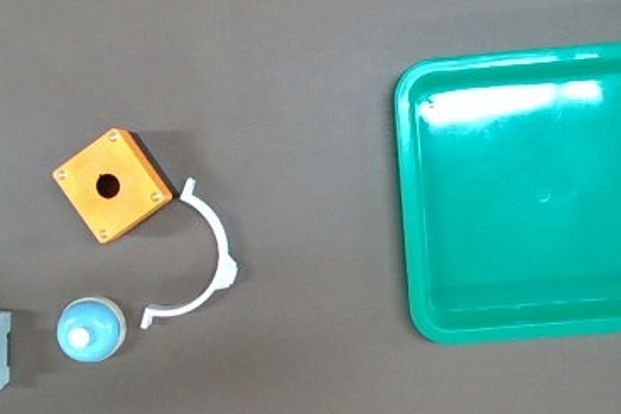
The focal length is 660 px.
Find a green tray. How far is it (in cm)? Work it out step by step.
Pixel: (588, 191)
Endpoints: (576, 46), (598, 333)
Size in the image = sqrt((598 - 576)^2 + (333 - 46)^2) = 288 px
Real size: about 26.4 cm
Depth = focal length * real size / size in the image = 660 * 26.4 / 288 = 60.5 cm
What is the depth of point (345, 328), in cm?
64.2
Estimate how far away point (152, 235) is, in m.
0.64
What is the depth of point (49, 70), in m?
0.63
